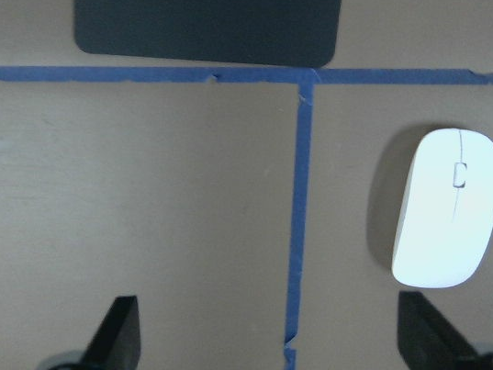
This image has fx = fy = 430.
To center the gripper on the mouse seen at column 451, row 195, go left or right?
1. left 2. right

2

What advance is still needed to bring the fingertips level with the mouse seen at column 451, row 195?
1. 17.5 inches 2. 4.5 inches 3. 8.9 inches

2

